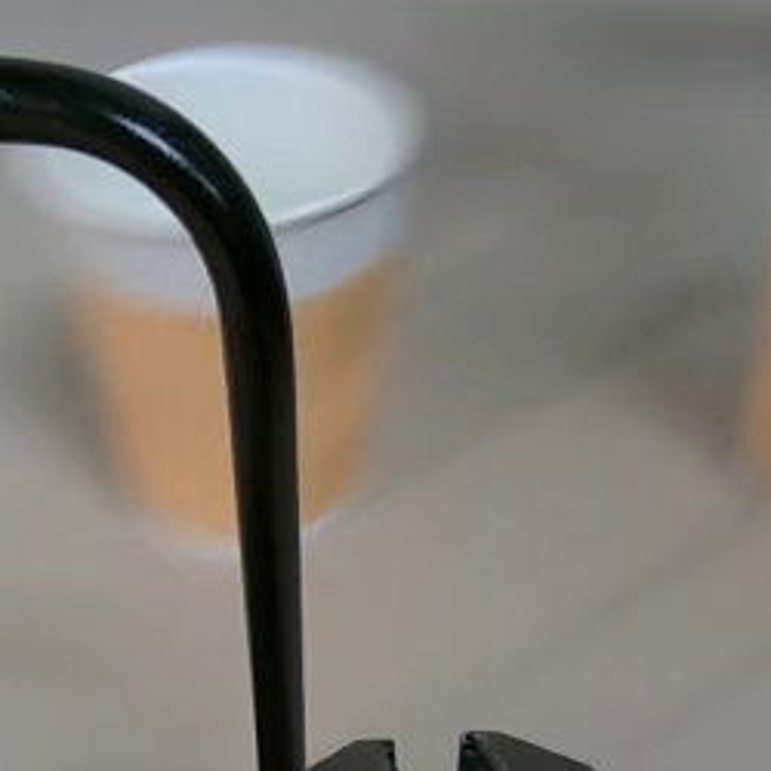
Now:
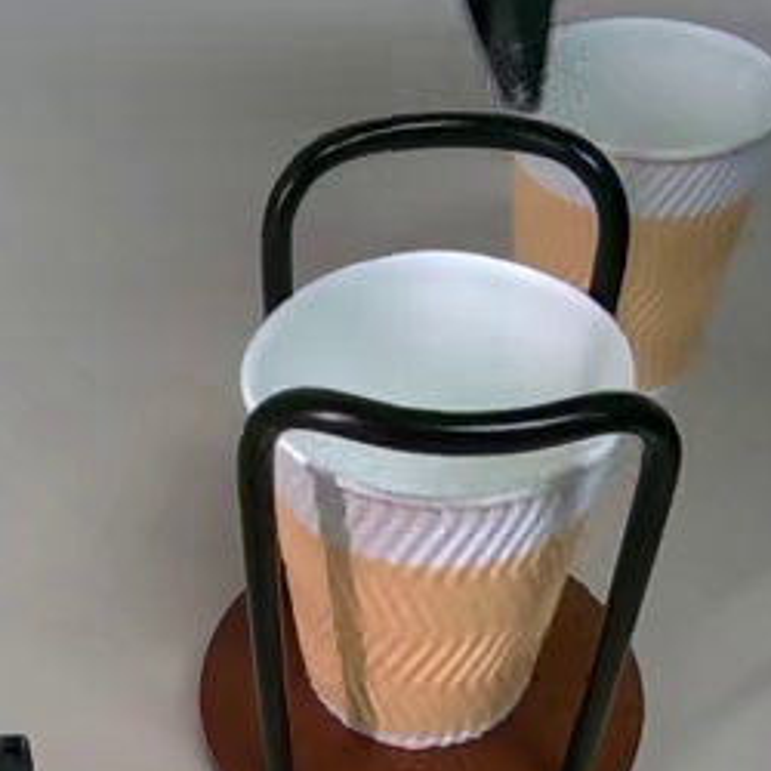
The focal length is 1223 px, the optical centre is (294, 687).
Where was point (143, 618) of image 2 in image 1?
out of view
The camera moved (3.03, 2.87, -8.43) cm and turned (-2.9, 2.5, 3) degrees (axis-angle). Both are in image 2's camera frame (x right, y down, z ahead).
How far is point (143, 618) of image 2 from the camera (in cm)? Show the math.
Match in image 1: out of view, so can't triangulate
Estimated depth ≈ 31.6 cm
